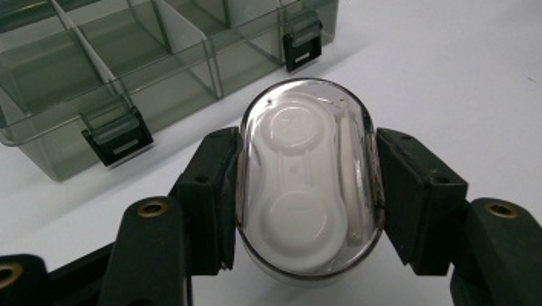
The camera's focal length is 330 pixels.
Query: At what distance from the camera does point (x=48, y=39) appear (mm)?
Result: It's roughly 240 mm from the lens.
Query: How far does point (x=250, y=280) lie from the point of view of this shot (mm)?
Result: 130 mm from the camera.
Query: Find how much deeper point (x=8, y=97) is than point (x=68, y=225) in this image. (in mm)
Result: 29 mm more distance.
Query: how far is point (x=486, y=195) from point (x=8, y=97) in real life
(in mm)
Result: Estimated: 244 mm.
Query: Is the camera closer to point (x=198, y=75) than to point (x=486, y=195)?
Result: No.
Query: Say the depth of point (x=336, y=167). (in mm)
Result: 87 mm from the camera.
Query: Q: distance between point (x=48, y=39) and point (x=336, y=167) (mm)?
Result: approx 247 mm
